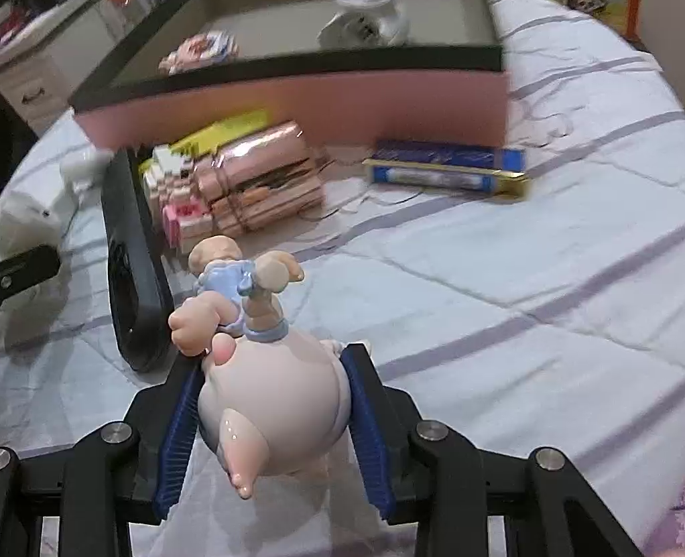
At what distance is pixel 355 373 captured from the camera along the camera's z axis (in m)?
0.10

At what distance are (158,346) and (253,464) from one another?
3.67 inches

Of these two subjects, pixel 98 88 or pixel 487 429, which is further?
pixel 98 88

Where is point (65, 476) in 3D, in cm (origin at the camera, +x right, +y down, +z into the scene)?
(-4.8, 3.7, 5.6)

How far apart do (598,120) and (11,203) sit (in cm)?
32.7

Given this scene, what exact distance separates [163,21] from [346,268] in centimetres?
31.1

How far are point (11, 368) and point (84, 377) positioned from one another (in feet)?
0.21

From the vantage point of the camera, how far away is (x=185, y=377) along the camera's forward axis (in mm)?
94

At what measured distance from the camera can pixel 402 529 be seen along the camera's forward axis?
11.9 cm

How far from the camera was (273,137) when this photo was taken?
0.18 meters

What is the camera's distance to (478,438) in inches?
5.16

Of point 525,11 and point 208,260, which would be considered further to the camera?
point 525,11

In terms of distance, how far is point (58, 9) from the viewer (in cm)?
73.4

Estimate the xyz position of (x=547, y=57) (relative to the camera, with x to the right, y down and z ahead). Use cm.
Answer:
(14.9, -14.6, 23.1)

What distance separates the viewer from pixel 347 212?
19.6 centimetres

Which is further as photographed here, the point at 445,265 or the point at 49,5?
the point at 49,5

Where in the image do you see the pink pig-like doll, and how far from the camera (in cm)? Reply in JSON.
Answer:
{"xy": [272, 396], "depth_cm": 9.1}

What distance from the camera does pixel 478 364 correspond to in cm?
14.5

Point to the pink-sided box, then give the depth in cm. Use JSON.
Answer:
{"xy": [299, 100], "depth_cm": 20.0}
